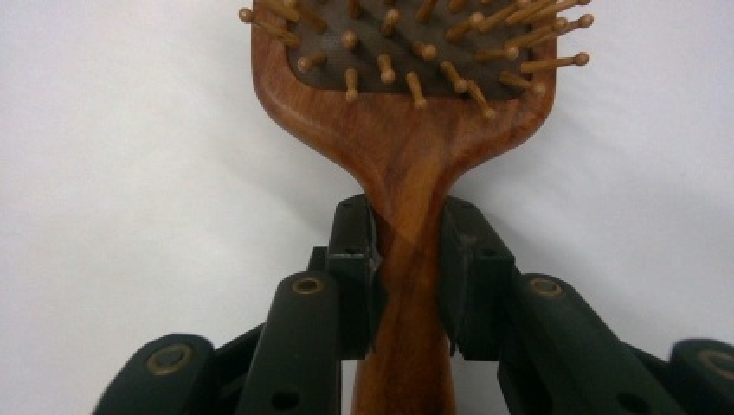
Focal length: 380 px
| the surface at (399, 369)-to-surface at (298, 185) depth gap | 0.05 metres |
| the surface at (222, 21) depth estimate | 0.14 metres |
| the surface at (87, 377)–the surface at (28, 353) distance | 0.02 metres |
